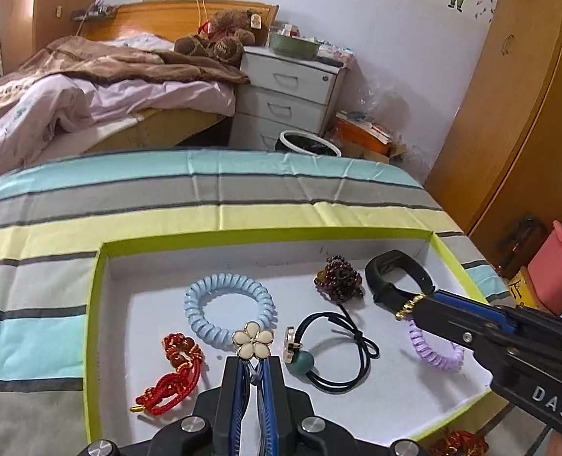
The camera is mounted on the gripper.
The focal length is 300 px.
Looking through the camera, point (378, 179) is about 0.402 m away.
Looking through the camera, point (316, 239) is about 0.224 m away.
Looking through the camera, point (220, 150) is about 0.354 m away.
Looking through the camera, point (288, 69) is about 1.101 m away.
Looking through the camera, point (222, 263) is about 0.201 m away.
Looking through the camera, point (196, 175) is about 0.300 m away.
